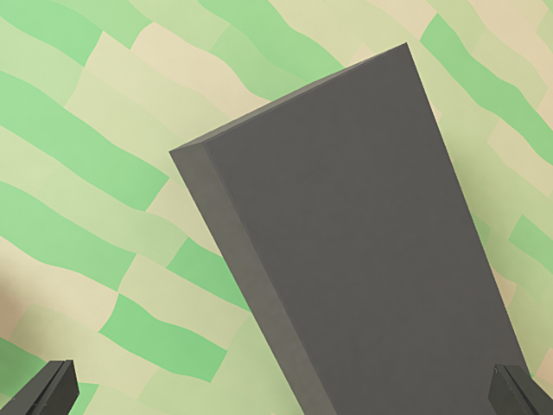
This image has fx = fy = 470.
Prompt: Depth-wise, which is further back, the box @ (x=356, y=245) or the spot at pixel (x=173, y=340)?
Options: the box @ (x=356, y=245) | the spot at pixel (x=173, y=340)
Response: the spot at pixel (x=173, y=340)

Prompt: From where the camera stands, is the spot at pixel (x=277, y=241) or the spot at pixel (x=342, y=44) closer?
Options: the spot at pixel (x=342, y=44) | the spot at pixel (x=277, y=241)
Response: the spot at pixel (x=277, y=241)

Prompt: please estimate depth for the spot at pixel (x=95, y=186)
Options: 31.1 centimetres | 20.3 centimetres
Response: 20.3 centimetres

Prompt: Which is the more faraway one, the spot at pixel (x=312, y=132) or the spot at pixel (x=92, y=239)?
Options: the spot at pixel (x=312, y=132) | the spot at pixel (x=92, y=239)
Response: the spot at pixel (x=92, y=239)

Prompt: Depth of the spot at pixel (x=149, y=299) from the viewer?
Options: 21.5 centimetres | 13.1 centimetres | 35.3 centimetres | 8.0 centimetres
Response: 21.5 centimetres

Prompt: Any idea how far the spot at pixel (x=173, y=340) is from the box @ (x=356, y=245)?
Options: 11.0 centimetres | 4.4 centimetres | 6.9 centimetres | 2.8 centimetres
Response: 11.0 centimetres

